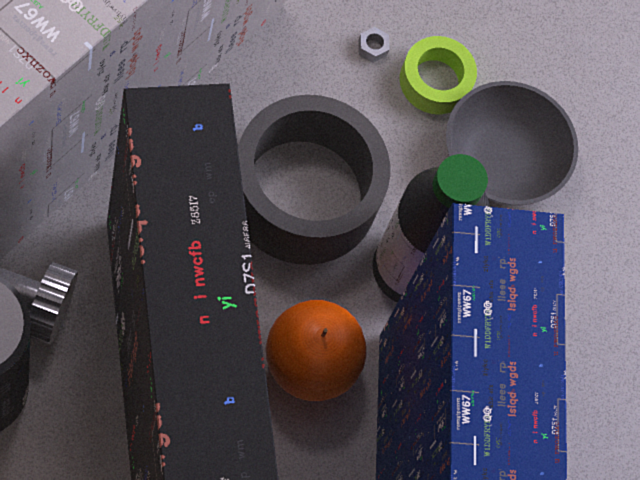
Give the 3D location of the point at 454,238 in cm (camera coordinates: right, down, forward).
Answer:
(7.1, -0.1, 101.6)

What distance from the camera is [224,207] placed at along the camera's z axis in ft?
3.376

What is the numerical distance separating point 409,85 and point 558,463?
1.227 feet

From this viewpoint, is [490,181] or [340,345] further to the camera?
[490,181]

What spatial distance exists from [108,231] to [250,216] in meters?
0.091

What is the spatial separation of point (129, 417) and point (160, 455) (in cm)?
17.5

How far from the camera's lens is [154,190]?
3.368 ft

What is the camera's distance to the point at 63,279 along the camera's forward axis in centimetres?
115.9

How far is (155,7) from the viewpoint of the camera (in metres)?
1.086

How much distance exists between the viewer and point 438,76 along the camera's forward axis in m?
1.301

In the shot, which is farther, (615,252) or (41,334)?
(615,252)

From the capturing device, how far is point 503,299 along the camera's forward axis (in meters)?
1.007

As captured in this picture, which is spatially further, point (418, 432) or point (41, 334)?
point (41, 334)

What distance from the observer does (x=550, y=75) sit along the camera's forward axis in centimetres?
131.4

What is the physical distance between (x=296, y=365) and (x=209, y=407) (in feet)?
0.578

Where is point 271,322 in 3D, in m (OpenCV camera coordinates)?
(-0.031, 0.052, 1.218)

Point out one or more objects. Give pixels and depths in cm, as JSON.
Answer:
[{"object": "bowl", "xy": [515, 140], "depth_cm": 128.7}, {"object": "nut", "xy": [377, 37], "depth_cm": 129.9}]

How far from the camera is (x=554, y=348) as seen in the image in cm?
100.1
